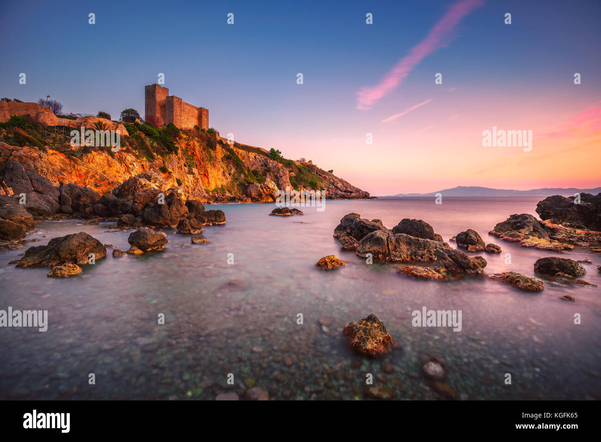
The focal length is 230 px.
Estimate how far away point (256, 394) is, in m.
2.996
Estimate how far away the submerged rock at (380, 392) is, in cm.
305.1
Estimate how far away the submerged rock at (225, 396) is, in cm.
296.1
